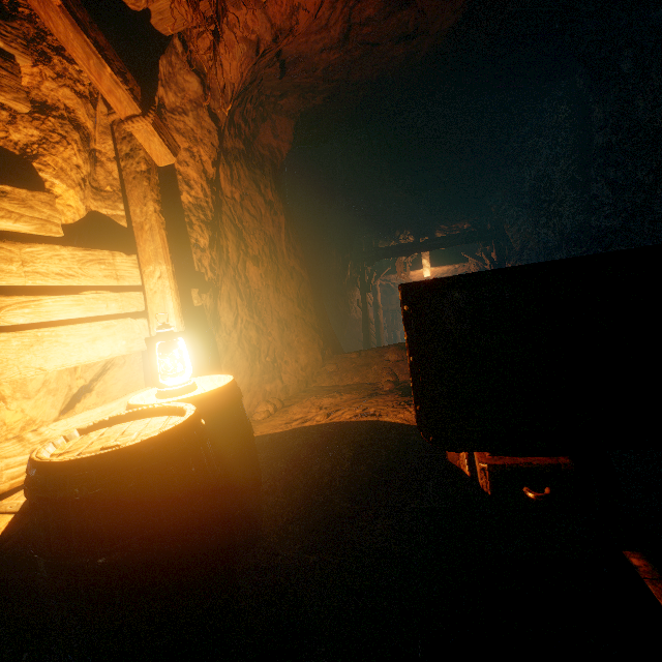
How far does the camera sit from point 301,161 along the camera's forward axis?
25.0 feet

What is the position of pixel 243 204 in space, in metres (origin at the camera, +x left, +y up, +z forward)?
(1.26, 1.83, 4.77)

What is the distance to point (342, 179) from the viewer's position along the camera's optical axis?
8.15 m

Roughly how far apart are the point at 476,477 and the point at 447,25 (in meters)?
4.99

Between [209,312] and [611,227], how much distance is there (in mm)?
5721

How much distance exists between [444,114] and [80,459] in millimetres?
7866

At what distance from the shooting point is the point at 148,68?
256 cm

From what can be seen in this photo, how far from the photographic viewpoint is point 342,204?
9289 millimetres

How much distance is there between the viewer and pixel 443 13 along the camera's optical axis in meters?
3.79

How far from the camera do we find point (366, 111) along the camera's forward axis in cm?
563

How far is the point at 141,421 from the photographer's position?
1.58 m

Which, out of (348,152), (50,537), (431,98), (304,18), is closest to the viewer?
(50,537)

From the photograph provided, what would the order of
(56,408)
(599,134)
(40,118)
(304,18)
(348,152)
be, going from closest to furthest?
(40,118) → (56,408) → (304,18) → (599,134) → (348,152)

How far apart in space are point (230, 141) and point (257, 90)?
33.0 inches

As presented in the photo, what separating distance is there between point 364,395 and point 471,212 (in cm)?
782

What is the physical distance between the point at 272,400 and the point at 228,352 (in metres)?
1.00

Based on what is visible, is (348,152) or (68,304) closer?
(68,304)

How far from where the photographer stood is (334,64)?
4379mm

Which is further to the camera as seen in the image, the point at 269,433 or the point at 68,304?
the point at 269,433

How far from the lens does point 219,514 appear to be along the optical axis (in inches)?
56.3

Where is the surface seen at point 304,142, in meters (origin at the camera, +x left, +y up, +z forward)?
(0.49, 3.51, 6.15)

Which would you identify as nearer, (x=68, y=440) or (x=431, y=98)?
(x=68, y=440)

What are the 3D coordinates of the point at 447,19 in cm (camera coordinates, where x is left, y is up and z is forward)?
(-136, 365, 388)
